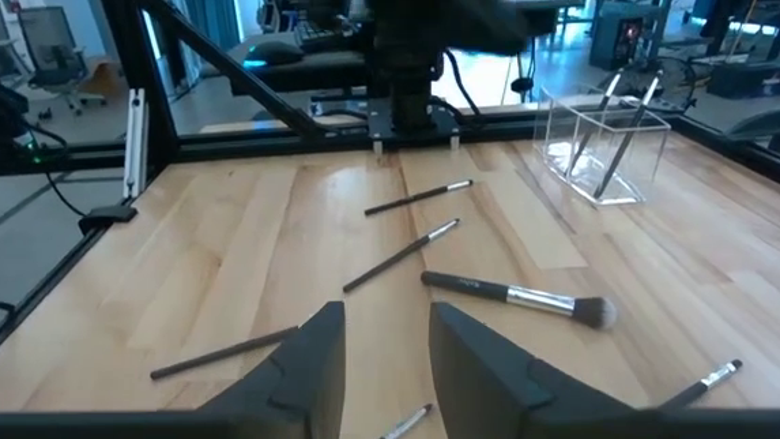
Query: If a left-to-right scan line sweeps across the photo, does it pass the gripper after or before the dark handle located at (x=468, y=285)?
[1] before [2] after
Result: [1] before
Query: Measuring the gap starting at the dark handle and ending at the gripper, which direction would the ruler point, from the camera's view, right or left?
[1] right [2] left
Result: [2] left
